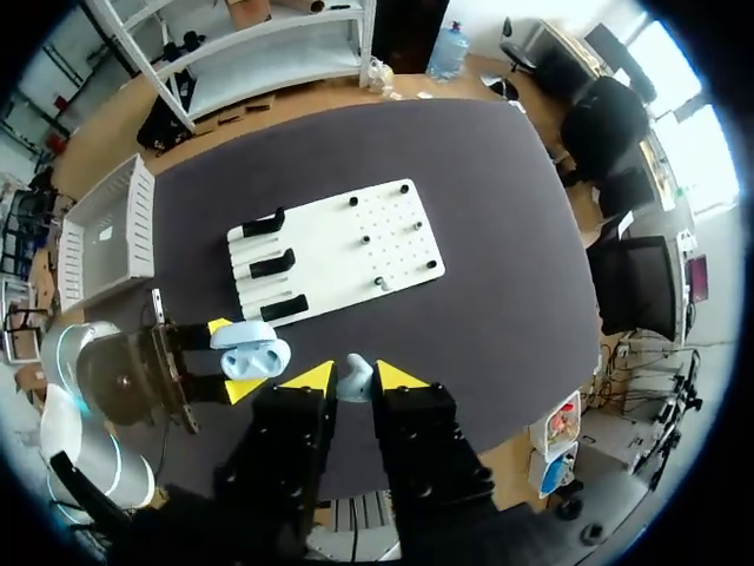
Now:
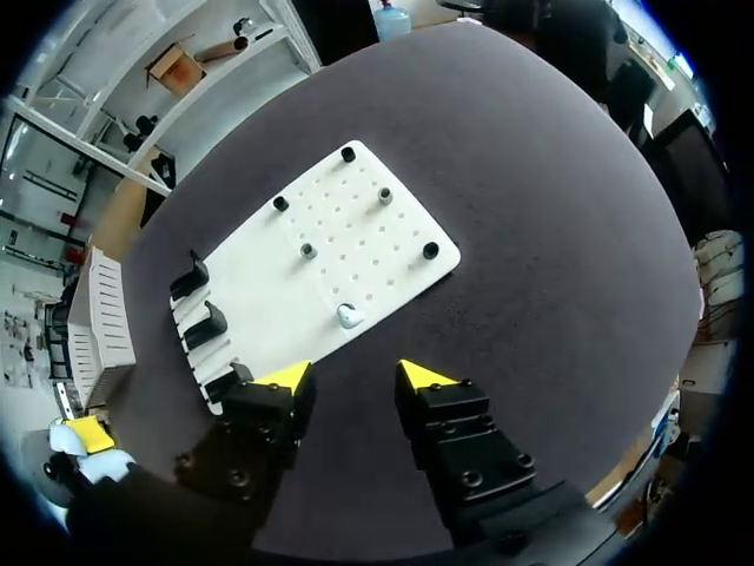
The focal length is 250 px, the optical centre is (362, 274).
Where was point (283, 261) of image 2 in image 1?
[346, 238]
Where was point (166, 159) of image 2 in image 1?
[188, 78]
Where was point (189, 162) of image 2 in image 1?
[213, 90]
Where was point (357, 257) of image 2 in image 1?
[392, 253]
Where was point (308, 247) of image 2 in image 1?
[367, 238]
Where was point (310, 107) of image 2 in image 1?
[384, 133]
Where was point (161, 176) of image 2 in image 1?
[180, 93]
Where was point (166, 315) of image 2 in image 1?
[216, 243]
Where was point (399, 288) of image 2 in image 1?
[409, 277]
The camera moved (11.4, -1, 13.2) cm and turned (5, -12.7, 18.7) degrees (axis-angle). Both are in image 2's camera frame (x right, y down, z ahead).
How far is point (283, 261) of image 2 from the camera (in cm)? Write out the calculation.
In image 1: (346, 238)
Lens distortion: small
With the camera's turn undone = (346, 238) rotated by (-5, 12.7, -18.7) degrees = (393, 258)
Shift in x = 393 - 283 = 110 px
Pixels from centre = 393 - 362 = 31 px
Depth = (focal length · move right - pixels from centre · move ahead) / shift = (250 · 11.4 - 31 · 13.2) / 110 = (2850 - 409.2) / 110 = 2440.8 / 110 = 22.2 cm
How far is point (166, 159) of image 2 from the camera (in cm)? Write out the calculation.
In image 1: (188, 78)
Lens distortion: too large to triangulate
Estimated depth ≈ 124.5 cm
